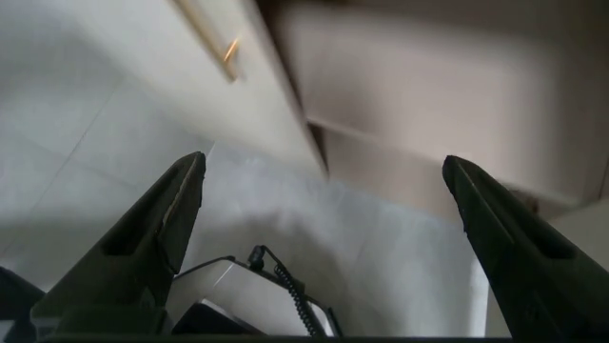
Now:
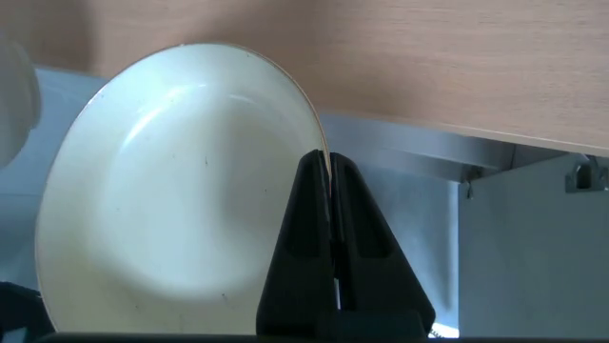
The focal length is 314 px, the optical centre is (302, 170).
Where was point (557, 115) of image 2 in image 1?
out of view
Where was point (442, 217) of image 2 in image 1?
[468, 286]
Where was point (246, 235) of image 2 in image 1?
out of view
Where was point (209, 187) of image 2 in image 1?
out of view
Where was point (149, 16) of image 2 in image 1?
out of view
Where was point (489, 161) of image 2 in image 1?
[567, 196]
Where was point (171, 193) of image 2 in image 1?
out of view
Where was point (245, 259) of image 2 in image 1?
out of view
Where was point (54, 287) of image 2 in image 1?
out of view
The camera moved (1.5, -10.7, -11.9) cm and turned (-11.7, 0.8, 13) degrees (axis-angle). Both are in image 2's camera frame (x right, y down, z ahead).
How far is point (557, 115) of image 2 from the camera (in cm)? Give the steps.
Match in image 1: out of view, so can't triangulate
Depth ≈ 17.2 cm
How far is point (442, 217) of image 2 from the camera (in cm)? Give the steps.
Match in image 1: (468, 286)
Lens distortion: small
With the camera's turn undone = (468, 286) rotated by (11.7, -0.8, -13) degrees = (470, 180)
Disparity in y = 180 − 217 = -37 px
Pixels from centre = 180 − 170 = 10 px
Depth = (focal length × move down − pixels from centre × move ahead) ÷ disparity = (314 × (-10.7) − 10 × (-11.9)) ÷ (-37) = (-3359.8 − (-119)) ÷ (-37) = -3240.8 ÷ (-37) = 87.6 cm
